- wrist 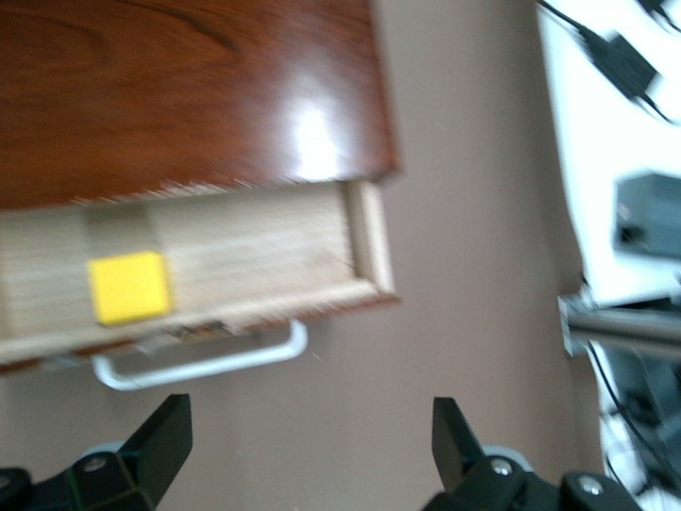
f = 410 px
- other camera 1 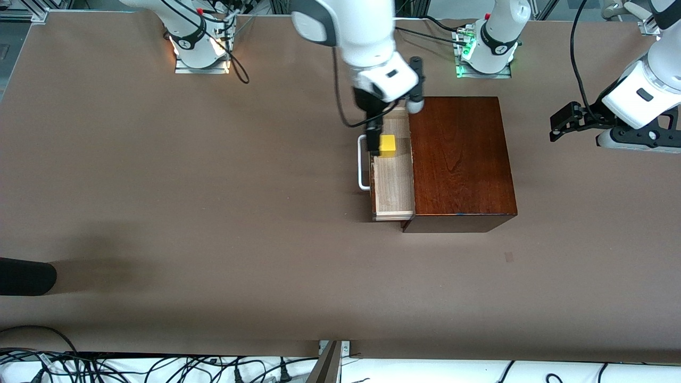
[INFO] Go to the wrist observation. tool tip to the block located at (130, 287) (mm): 224
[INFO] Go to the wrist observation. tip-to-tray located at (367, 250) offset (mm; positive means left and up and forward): -35, 40, 221
